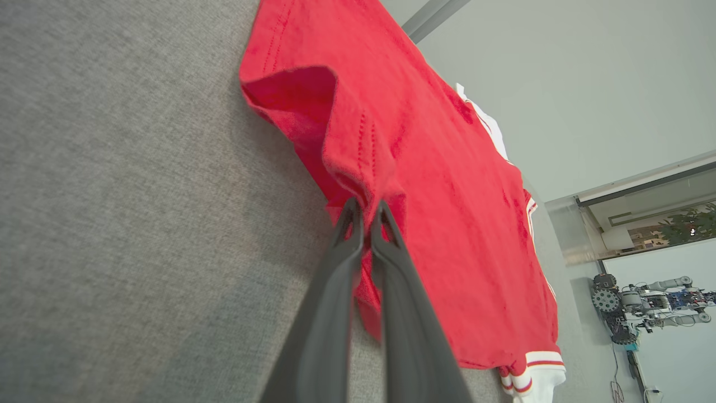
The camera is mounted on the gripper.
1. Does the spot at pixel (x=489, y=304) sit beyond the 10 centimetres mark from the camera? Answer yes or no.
Yes.
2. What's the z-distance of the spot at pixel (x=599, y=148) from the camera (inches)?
The depth of the spot at pixel (x=599, y=148) is 34.7 inches.
